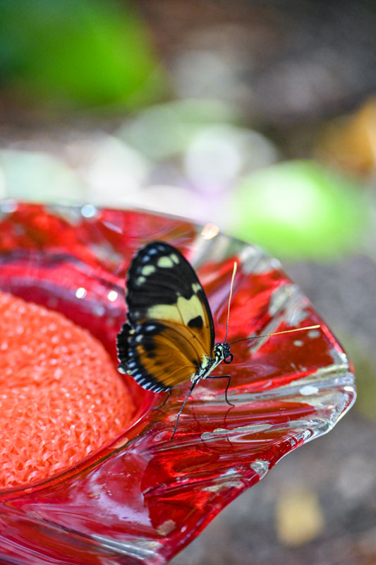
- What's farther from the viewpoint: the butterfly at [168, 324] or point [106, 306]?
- point [106, 306]
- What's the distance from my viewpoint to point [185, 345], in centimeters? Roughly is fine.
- approximately 24 cm
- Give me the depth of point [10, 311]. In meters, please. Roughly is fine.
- approximately 0.26 m
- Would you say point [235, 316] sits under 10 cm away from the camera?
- no
